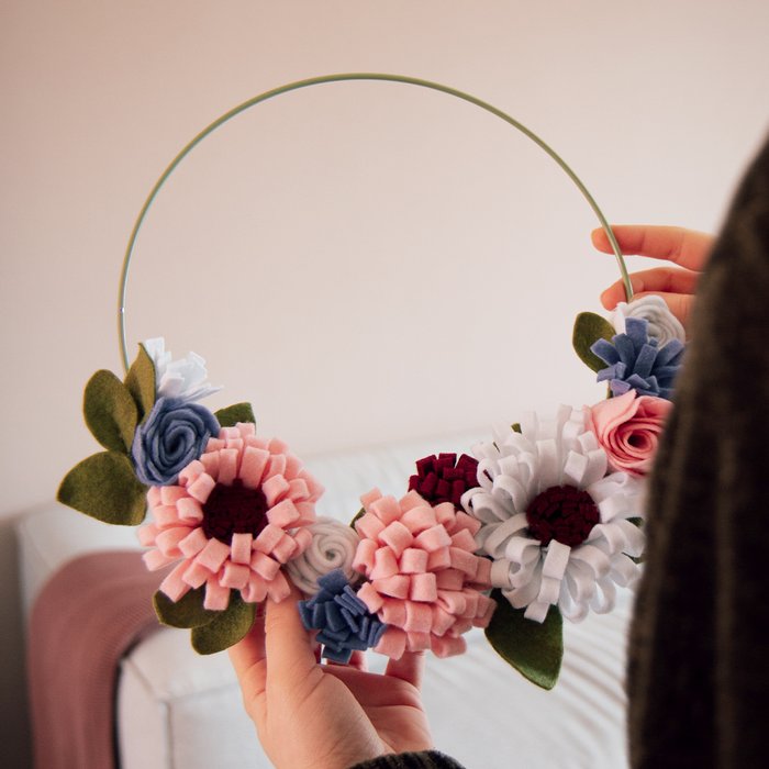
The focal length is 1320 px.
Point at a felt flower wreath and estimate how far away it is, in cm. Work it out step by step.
Pixel: (392, 548)
Edges: (63, 500), (638, 504)
Size in the image = sqrt((638 - 63)**2 + (504 - 500)**2) = 575 px
Actual size ~ 28.3 cm
Depth = focal length * actual size / size in the image = 1320 * 28.3 / 575 = 65.0 cm
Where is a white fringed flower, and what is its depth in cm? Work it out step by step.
Pixel: (555, 516)
Edges: (526, 420), (586, 615)
Size in the image = sqrt((586 - 526)**2 + (615 - 420)**2) = 204 px
Actual size ~ 10.0 cm
Depth = focal length * actual size / size in the image = 1320 * 10.0 / 204 = 64.7 cm
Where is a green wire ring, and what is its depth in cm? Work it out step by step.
Pixel: (320, 81)
Edges: (148, 196), (544, 143)
Size in the image = sqrt((544 - 148)**2 + (196 - 143)**2) = 400 px
Actual size ~ 21.0 cm
Depth = focal length * actual size / size in the image = 1320 * 21.0 / 400 = 69.3 cm
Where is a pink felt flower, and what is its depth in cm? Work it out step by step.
Pixel: (231, 520)
Edges: (167, 594), (290, 454)
Size in the image = sqrt((290 - 167)**2 + (594 - 454)**2) = 186 px
Actual size ~ 9.1 cm
Depth = focal length * actual size / size in the image = 1320 * 9.1 / 186 = 64.6 cm
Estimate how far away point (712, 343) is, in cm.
34.2
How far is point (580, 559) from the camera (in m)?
0.64
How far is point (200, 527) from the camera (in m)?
0.64
